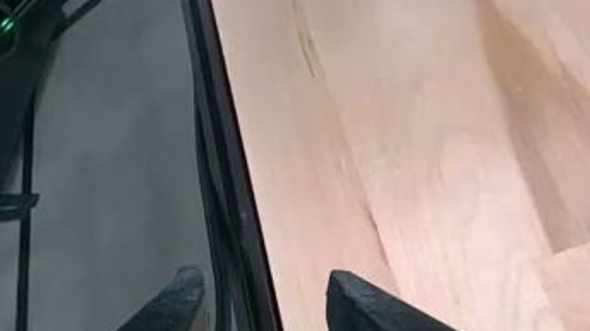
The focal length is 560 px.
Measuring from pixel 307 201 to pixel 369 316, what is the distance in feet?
0.52

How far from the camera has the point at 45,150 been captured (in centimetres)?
201.7

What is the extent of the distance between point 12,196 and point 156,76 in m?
0.80

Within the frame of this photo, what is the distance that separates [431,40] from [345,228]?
85 millimetres

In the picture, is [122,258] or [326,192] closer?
[326,192]

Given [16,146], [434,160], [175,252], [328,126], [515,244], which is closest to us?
[515,244]

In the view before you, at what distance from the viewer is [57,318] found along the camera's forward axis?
1.60 metres

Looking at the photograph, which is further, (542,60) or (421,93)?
(421,93)

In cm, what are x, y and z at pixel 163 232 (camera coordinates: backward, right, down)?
(-145.6, -35.5, 18.0)

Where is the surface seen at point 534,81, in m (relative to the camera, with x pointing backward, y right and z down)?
(-0.206, 0.082, -0.029)

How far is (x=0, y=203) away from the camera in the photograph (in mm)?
2023

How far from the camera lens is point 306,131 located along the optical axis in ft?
0.84

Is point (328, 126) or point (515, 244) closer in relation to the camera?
point (515, 244)

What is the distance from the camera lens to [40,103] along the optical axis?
2.19 metres

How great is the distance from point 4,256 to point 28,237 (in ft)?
0.53

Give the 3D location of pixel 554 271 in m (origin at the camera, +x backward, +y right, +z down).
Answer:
(-0.178, 0.079, 0.033)

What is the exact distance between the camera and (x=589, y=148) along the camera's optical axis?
0.614 feet

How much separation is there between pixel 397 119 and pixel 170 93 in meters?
1.51

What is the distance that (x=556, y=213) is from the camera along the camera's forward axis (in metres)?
0.18

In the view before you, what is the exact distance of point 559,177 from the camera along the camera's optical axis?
0.19 m

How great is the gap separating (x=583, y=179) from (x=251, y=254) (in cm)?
13.0

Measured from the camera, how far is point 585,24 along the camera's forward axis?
203 millimetres

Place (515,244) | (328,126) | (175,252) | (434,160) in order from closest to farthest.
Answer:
(515,244) → (434,160) → (328,126) → (175,252)
